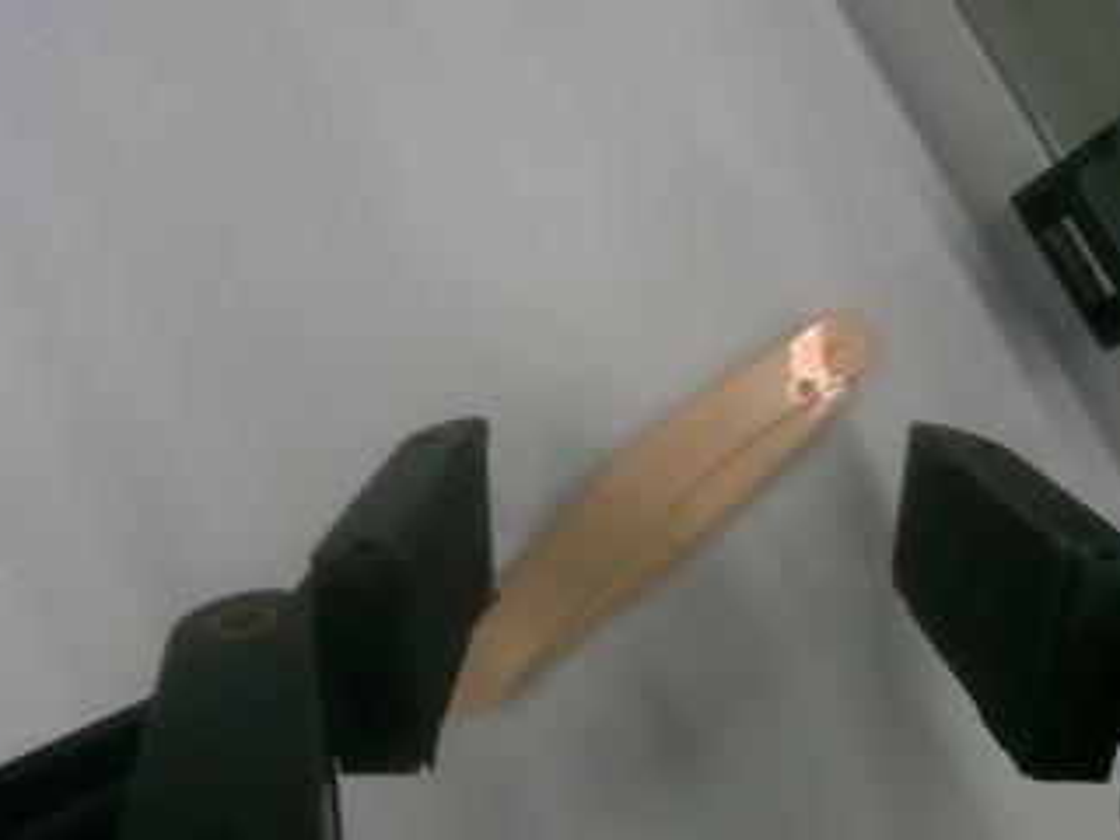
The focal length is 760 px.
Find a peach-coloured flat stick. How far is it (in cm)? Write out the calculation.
Position in the image: (673, 509)
Opposite edges: (610, 464), (684, 553)
Size in the image = sqrt((684 - 610)**2 + (553 - 464)**2) = 116 px
Actual size ~ 1.7 cm
Depth = focal length * actual size / size in the image = 760 * 1.7 / 116 = 11.1 cm
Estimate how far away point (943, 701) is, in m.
0.12
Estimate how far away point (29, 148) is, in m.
0.12
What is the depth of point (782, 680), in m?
0.12
